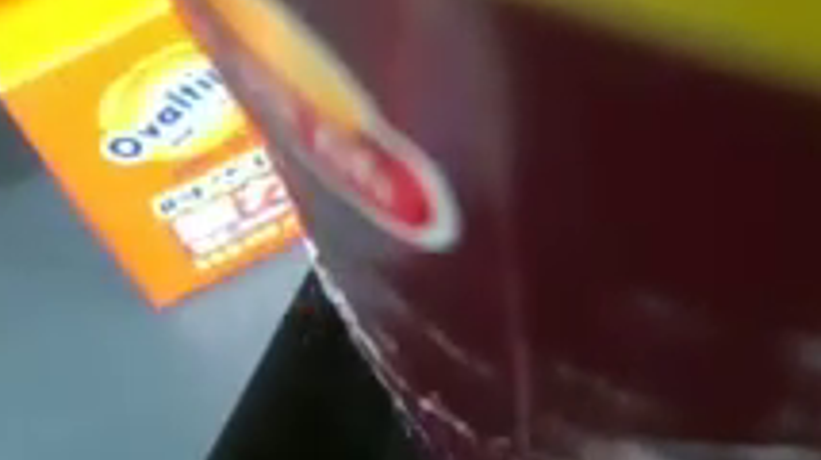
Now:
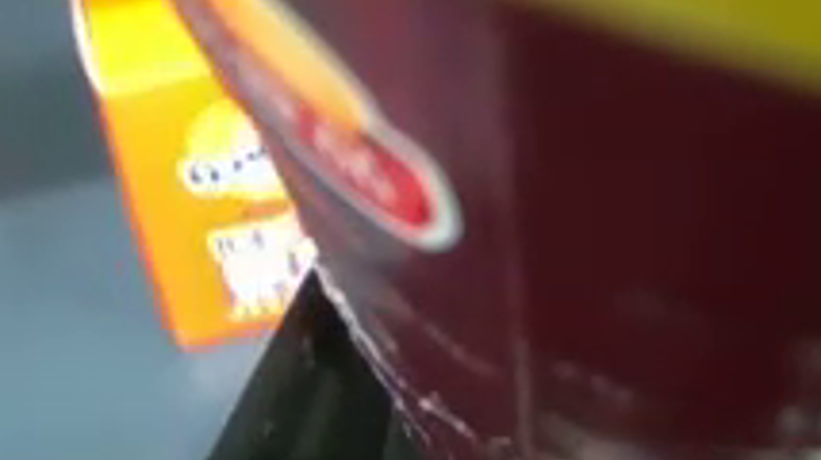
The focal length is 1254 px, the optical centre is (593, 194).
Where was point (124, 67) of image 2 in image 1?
[19, 61]
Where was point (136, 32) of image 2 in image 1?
[28, 29]
